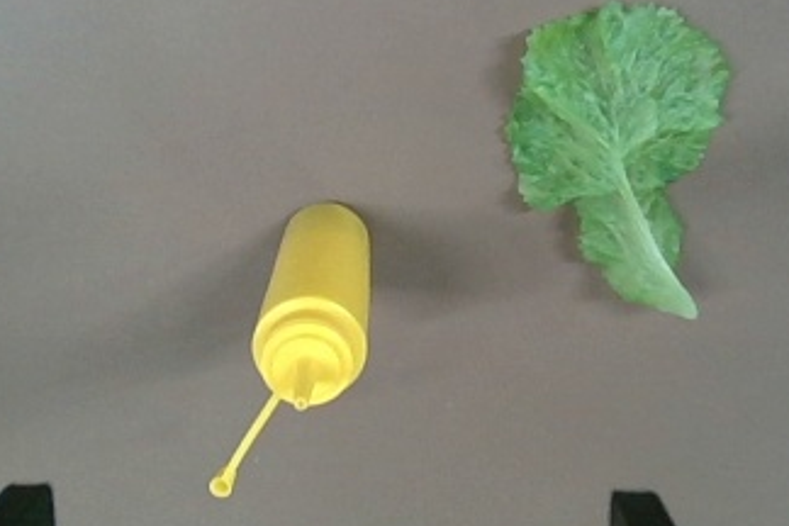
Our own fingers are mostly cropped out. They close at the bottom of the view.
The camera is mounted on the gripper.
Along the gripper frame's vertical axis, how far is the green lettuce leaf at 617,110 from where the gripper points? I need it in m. 0.052 m up.
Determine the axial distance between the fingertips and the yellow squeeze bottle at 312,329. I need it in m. Roughly 0.217 m.
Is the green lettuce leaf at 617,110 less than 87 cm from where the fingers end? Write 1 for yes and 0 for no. 1
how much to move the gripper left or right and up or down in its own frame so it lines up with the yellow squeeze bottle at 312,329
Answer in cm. 2.4 cm to the left, then 3.0 cm down.
